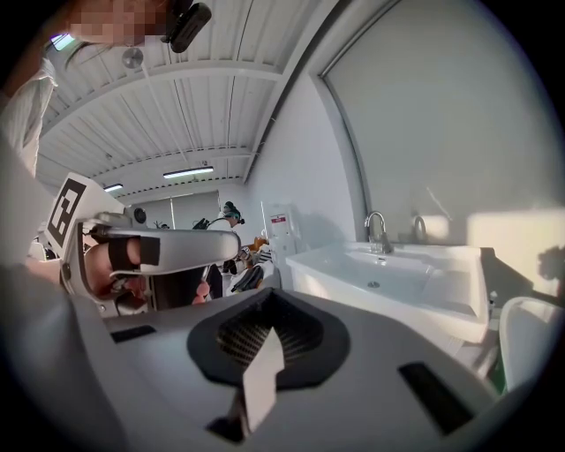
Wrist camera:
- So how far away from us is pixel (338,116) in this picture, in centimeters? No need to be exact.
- about 97cm
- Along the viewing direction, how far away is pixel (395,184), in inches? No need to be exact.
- about 28in
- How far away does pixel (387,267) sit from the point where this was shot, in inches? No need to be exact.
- about 23in
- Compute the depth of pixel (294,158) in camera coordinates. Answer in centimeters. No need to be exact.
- about 158cm
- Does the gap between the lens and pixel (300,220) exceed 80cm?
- yes
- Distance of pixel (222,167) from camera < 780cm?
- yes
